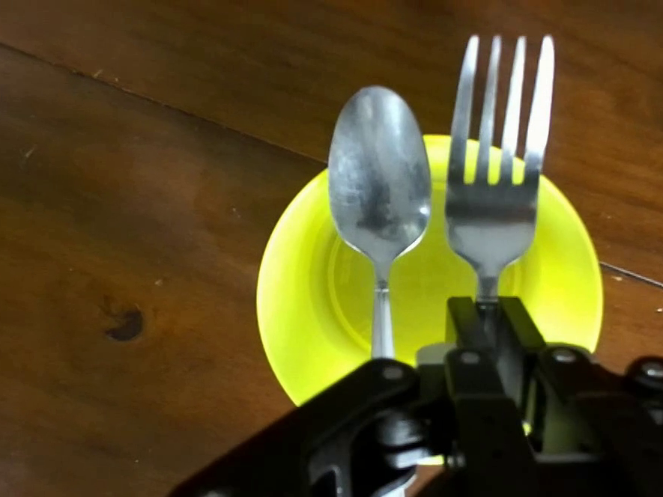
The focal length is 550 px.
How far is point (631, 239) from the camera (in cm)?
23.2
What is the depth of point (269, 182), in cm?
22.9
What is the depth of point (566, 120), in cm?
22.0
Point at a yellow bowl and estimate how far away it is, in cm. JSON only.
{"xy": [298, 299], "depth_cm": 20.7}
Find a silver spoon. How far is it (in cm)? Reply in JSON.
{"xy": [379, 172], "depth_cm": 16.4}
